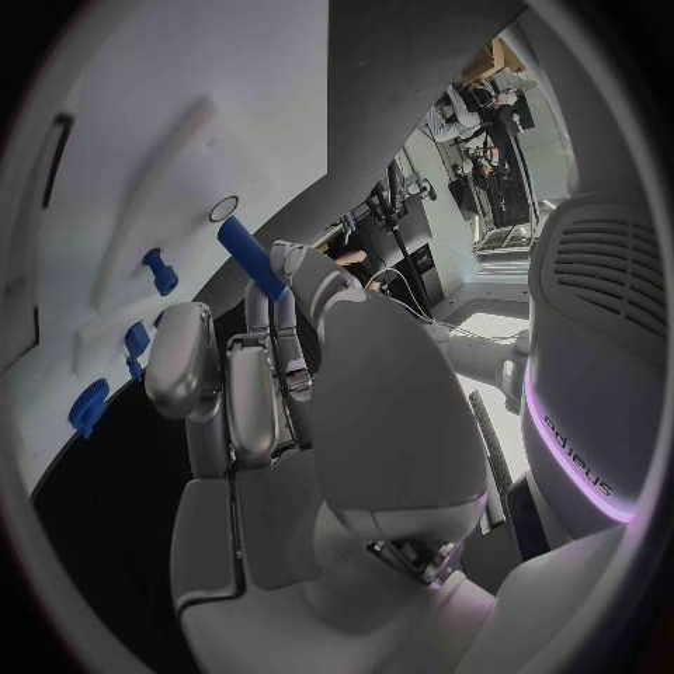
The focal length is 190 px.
<question>How much distance separates the camera from pixel 443,252 (metres)? Use a full sentence.</question>
<answer>In this image, the depth of pixel 443,252 is roughly 2.79 metres.</answer>
<question>Tell me if pixel 480,280 is farther away than pixel 326,207.</question>
<answer>yes</answer>
<question>Is pixel 420,139 in front of pixel 448,271, as seen from the camera?</question>
<answer>yes</answer>
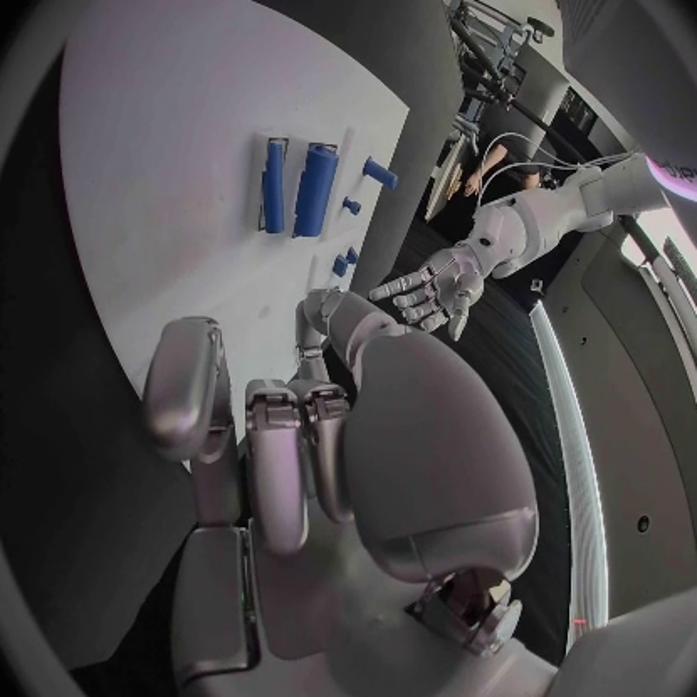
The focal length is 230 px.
<question>How much distance separates the camera from pixel 521,373 (metres)? Use a full sentence.</question>
<answer>In this image, the depth of pixel 521,373 is roughly 1.51 metres.</answer>
<question>Tell me if the blocks @ 316,190 is farther away than pixel 202,281.</question>
<answer>yes</answer>
<question>Is pixel 294,113 in front of pixel 237,403, as seen from the camera?</question>
<answer>yes</answer>
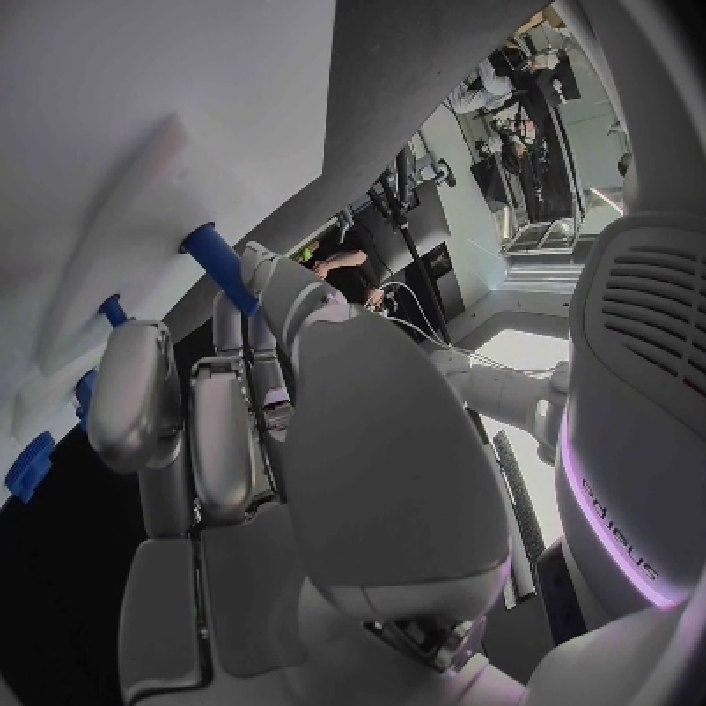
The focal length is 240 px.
<question>How much distance separates the camera from the blue peg @ 219,266 (metres)? Use a full sentence.</question>
<answer>In this image, the depth of the blue peg @ 219,266 is roughly 0.10 metres.</answer>
<question>Tell me if pixel 208,132 is farther away than pixel 421,189.</question>
<answer>no</answer>
<question>Is pixel 319,134 in front of pixel 377,257, as seen from the camera?</question>
<answer>yes</answer>
